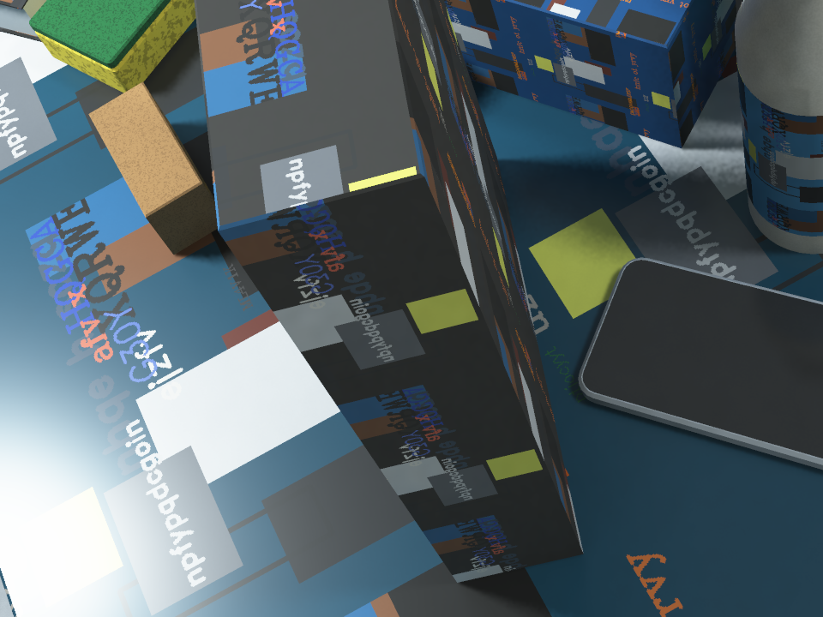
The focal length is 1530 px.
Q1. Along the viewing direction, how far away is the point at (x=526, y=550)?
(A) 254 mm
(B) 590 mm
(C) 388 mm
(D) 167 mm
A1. B

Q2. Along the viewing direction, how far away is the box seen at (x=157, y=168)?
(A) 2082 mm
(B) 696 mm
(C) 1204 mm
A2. B

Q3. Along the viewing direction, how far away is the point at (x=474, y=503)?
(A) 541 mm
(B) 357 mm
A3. A

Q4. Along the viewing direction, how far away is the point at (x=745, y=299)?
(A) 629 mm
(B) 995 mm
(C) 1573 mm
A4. A

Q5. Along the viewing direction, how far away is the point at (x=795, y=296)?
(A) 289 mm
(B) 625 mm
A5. B

